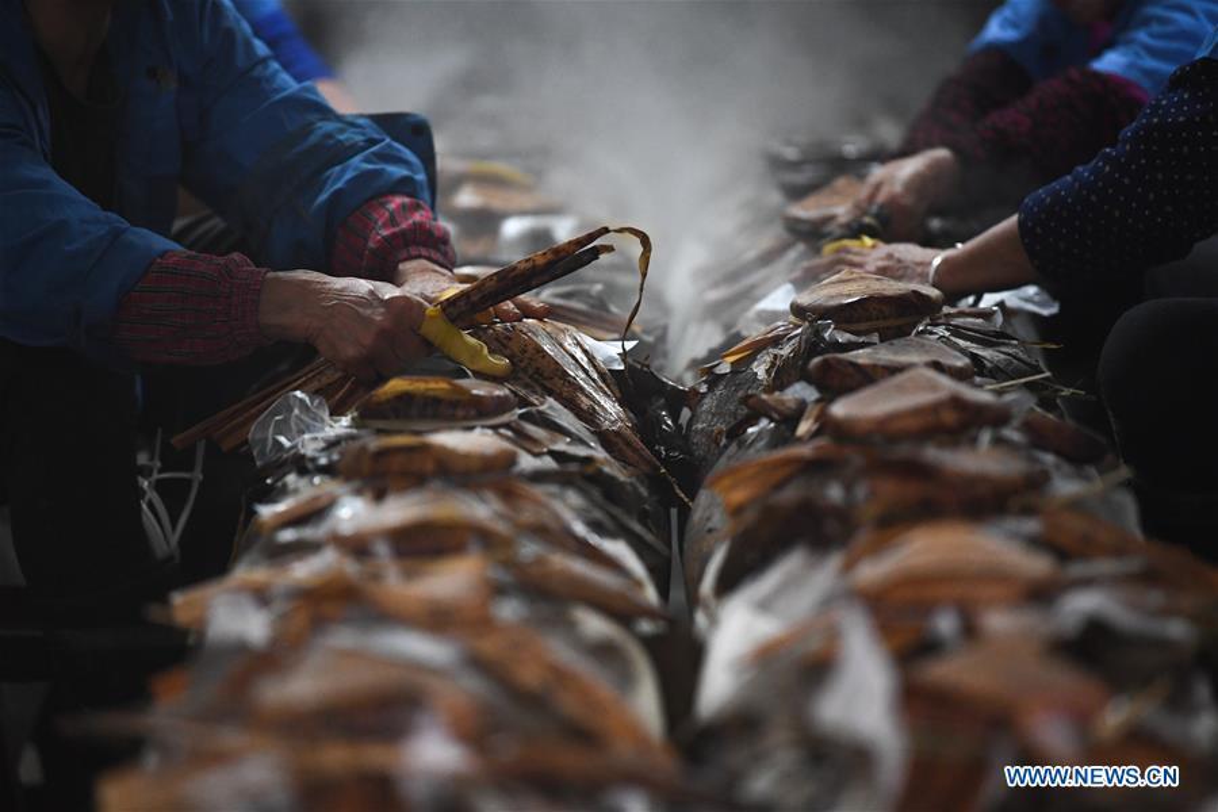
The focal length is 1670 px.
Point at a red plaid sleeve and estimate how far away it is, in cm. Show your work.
Position in the image: (192, 310)
Edge pixels: (113, 333), (261, 291)
Size in the image = √((261 − 113)² + (333 − 291)²) = 154 px
Actual size ≈ 13.8 cm
Distance = focal length × actual size ÷ size in the image = 1670 × 13.8 ÷ 154 = 149.6 cm
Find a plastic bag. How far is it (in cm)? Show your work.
Position in the image: (292, 426)
Edge pixels: (249, 444), (329, 413)
Size in the image = √((329 − 249)² + (444 − 413)²) = 86 px
Actual size ≈ 7.3 cm
Distance = focal length × actual size ÷ size in the image = 1670 × 7.3 ÷ 86 = 141.8 cm
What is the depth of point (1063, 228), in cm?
165.3
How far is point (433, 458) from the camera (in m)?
1.260
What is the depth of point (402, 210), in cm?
175.2
